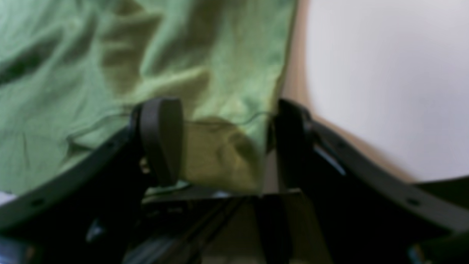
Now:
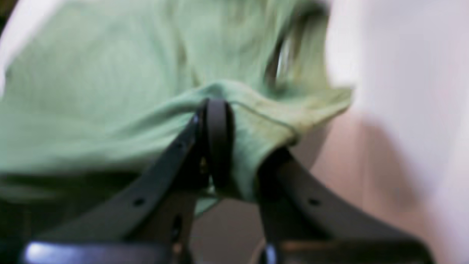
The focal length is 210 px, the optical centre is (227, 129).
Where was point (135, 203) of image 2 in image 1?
on the gripper
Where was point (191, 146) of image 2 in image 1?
on the gripper
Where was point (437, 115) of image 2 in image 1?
out of view
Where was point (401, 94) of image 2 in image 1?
out of view
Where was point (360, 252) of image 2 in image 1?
on the gripper
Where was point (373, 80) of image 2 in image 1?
out of view
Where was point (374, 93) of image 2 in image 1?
out of view
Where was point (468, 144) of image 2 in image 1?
out of view
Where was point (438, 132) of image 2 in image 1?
out of view
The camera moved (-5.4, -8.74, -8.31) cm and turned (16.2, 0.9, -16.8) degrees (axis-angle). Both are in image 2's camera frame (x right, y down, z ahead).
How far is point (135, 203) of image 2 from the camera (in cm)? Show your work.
Match in image 1: it moves with the camera, so can't triangulate
Depth by eye ≈ 5.9 cm
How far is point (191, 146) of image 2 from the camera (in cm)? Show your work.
Match in image 1: it moves with the camera, so can't triangulate
Depth by eye ≈ 8.6 cm
